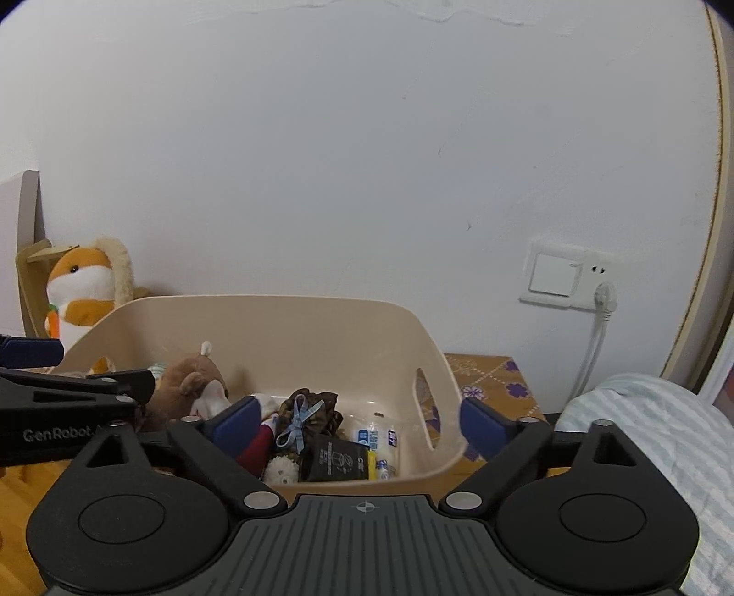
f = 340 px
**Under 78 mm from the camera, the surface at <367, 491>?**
No.

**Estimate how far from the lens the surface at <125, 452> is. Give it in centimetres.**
Estimated at 6.5 cm.

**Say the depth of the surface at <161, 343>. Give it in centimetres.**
32.0 cm.

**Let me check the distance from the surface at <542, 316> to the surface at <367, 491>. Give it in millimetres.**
Best guess: 408 mm.

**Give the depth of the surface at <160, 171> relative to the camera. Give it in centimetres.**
36.9 cm, roughly.

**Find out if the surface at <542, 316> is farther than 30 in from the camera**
No.

